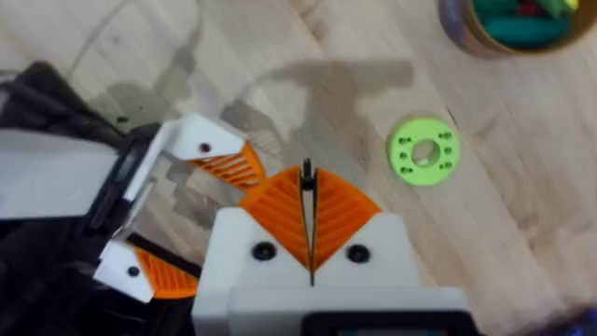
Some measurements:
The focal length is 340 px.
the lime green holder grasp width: 93 mm.
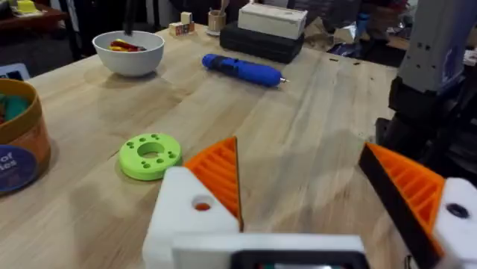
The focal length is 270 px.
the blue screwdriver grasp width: 43 mm.
